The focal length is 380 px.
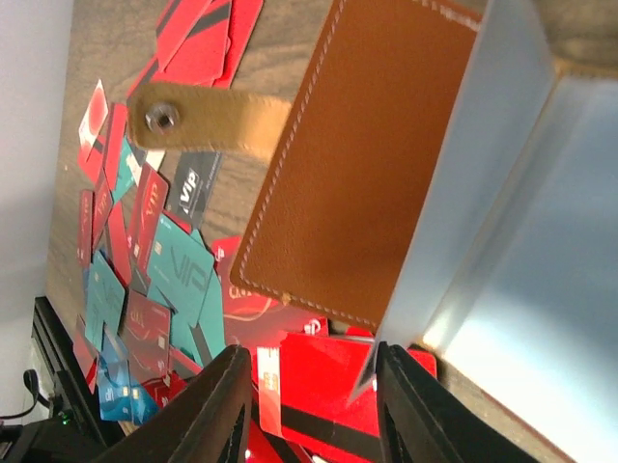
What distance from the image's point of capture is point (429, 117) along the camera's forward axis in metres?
0.12

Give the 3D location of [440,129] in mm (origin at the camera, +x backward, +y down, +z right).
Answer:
(-118, -32, 42)

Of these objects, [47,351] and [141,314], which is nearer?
[141,314]

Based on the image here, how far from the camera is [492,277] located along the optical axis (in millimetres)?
127

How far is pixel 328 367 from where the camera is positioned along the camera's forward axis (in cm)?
17.2

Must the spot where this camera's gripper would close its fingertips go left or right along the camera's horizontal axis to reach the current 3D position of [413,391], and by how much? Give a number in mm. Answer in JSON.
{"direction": "right", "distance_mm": 18}

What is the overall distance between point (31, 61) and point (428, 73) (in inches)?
25.64

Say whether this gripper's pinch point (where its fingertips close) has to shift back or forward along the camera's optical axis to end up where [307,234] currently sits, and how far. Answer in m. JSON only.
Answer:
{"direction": "forward", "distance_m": 0.026}

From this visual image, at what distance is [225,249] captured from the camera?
0.24 meters

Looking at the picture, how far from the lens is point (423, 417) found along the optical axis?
0.06 meters

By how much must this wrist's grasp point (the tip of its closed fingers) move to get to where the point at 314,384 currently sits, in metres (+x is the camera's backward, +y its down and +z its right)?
(-0.083, 0.038, 0.002)

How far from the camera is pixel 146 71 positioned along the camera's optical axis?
0.33 metres

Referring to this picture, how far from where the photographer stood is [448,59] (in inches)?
4.49

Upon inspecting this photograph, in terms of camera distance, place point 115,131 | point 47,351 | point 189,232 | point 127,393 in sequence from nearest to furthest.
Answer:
point 189,232
point 127,393
point 115,131
point 47,351

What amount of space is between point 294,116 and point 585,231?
9.3 cm

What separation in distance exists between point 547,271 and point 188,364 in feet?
0.75

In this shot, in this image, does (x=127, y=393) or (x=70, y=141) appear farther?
(x=70, y=141)

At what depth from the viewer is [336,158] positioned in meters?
0.12

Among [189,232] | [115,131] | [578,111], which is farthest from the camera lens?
[115,131]

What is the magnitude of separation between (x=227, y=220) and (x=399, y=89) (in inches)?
6.00

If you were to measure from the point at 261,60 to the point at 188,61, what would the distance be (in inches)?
3.33

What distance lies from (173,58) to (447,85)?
9.80 inches

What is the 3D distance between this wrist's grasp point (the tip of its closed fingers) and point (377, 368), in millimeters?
17

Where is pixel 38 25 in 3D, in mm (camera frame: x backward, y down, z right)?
(-542, -299, -391)

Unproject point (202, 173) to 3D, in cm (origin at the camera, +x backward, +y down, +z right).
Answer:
(-26.1, -4.1, -7.3)

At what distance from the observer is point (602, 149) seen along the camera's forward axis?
107 millimetres

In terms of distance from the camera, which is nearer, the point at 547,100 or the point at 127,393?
the point at 547,100
